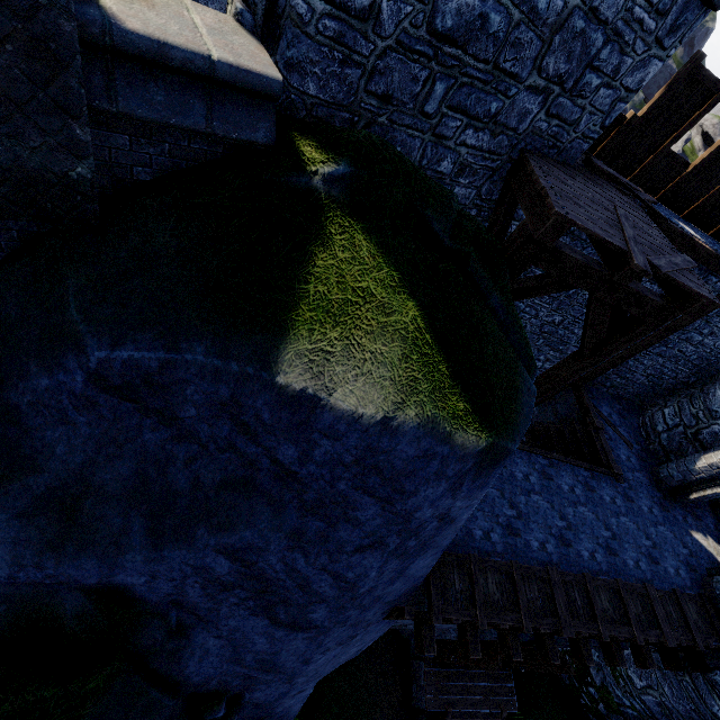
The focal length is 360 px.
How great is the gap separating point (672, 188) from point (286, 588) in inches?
432

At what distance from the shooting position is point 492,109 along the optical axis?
420 centimetres

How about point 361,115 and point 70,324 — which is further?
point 361,115

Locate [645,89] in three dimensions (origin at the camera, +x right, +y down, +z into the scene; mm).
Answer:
(45873, -43520, 57906)

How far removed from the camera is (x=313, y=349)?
125 inches

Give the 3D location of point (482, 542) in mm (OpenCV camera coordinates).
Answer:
(2424, 3630, 7148)

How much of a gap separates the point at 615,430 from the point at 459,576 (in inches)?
325

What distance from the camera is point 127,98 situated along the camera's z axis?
249 centimetres

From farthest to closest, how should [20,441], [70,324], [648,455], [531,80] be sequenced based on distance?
[648,455], [531,80], [20,441], [70,324]

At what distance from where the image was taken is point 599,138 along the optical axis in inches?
294

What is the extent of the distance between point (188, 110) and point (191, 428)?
2.66 metres

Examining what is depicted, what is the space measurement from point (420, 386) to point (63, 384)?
3.11 meters

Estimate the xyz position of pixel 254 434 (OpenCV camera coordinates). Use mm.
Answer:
(-1015, 722, 3473)

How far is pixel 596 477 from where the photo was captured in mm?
9812

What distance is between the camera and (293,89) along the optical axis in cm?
320

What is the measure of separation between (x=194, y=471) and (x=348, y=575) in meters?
2.29

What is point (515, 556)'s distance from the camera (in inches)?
288

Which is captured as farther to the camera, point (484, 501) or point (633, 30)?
point (484, 501)

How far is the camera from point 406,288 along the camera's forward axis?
134 inches

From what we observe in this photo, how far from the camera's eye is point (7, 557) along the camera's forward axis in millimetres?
3611

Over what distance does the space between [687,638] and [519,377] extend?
29.0 ft

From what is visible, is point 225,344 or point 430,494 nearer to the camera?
point 225,344

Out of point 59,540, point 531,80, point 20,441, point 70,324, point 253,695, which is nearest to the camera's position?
point 70,324
